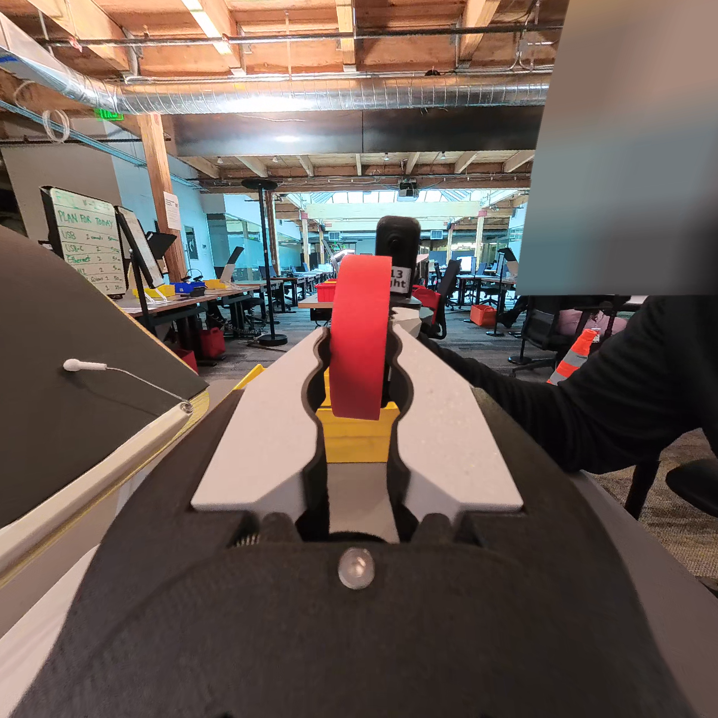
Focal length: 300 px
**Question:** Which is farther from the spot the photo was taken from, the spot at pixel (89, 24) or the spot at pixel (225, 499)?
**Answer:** The spot at pixel (89, 24)

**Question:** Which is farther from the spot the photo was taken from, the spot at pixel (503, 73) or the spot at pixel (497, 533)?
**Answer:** The spot at pixel (503, 73)

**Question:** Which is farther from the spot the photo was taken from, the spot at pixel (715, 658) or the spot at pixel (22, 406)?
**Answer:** The spot at pixel (715, 658)

